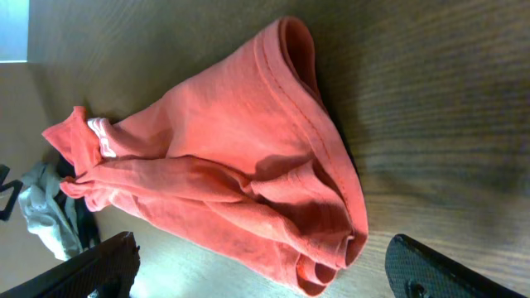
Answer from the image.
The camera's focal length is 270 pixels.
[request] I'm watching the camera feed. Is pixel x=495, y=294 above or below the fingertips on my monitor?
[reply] below
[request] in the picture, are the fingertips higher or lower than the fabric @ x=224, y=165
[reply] lower
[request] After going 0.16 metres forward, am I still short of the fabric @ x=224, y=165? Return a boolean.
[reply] false
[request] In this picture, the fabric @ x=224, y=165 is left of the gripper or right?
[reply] left
